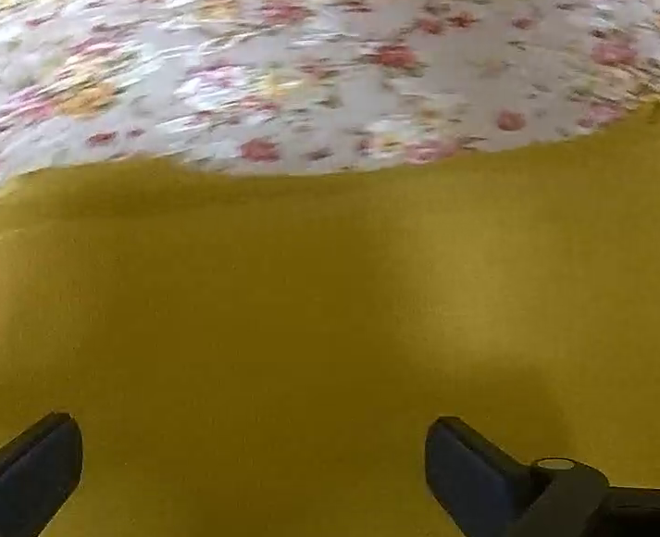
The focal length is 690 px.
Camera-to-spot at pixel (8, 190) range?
About 21.7 cm from the camera.
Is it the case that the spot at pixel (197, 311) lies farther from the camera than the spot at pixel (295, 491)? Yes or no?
yes
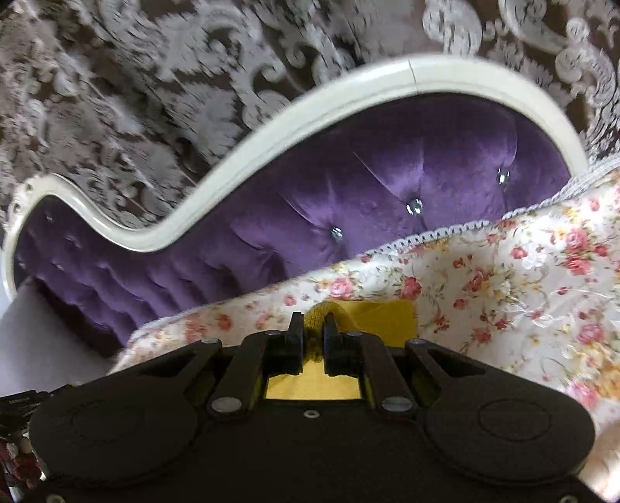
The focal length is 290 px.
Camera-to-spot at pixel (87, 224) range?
About 51.8 cm from the camera.
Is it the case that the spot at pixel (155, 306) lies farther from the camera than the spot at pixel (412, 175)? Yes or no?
yes
